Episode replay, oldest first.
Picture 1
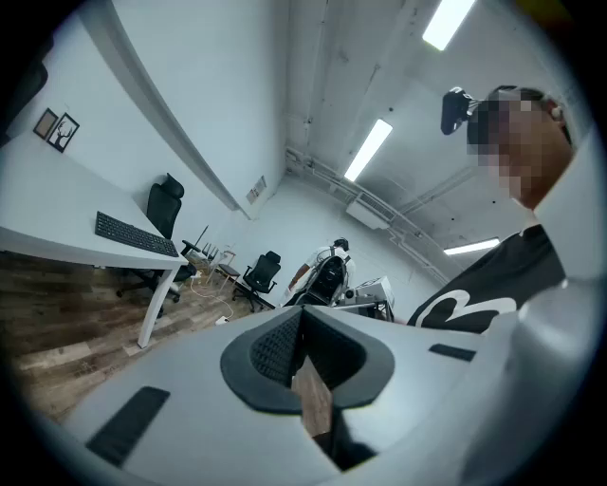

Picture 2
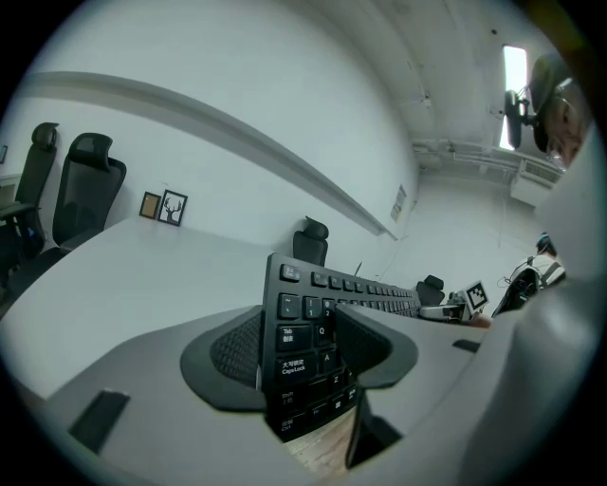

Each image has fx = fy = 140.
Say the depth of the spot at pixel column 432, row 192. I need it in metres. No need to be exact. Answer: 2.1
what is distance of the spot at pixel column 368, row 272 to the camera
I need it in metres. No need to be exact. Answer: 2.2
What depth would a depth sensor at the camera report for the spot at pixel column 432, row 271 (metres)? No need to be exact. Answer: 1.8
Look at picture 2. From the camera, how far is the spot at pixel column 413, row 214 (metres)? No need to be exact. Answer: 2.3
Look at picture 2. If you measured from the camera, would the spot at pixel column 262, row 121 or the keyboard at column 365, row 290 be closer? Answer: keyboard at column 365, row 290
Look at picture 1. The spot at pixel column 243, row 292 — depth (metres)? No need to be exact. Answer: 2.6
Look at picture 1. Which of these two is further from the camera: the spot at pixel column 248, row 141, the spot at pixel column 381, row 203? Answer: spot at pixel column 381, row 203
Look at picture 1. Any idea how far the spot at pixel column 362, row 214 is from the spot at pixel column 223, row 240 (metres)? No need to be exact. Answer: 3.0
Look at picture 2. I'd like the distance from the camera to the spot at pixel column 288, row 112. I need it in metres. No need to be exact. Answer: 0.6
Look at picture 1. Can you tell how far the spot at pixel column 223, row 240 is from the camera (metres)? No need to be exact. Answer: 2.7
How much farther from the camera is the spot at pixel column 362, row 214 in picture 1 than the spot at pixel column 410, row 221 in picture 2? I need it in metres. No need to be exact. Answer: 0.7
